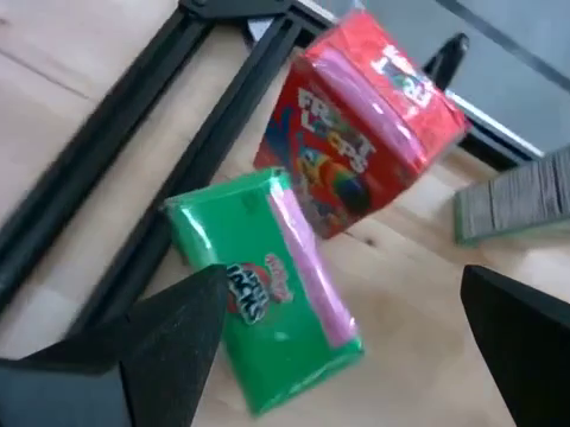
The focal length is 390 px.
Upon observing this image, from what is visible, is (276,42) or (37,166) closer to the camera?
(37,166)

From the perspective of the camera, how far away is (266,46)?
26.9cm

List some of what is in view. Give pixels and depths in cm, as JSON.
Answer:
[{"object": "red box", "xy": [354, 123], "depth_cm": 15.8}, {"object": "green box", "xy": [271, 285], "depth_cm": 12.4}]

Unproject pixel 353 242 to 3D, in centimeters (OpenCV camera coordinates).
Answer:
(4.9, 2.1, 27.0)

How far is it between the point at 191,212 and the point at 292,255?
0.112ft

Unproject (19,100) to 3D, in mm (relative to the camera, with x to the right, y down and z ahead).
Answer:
(-153, -66, 234)

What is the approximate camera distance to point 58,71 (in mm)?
242

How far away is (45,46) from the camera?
24.4 centimetres

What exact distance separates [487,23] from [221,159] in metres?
1.78

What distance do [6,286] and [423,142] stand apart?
0.696 ft

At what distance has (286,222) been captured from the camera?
125 mm

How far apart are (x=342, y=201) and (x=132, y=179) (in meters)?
0.13

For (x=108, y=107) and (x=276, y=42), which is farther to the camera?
(x=276, y=42)

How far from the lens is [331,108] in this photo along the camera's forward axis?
0.16m

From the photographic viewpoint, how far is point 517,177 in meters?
0.23

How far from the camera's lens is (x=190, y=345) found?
0.08m

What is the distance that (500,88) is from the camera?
1.50 m

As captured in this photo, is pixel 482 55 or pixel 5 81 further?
pixel 482 55
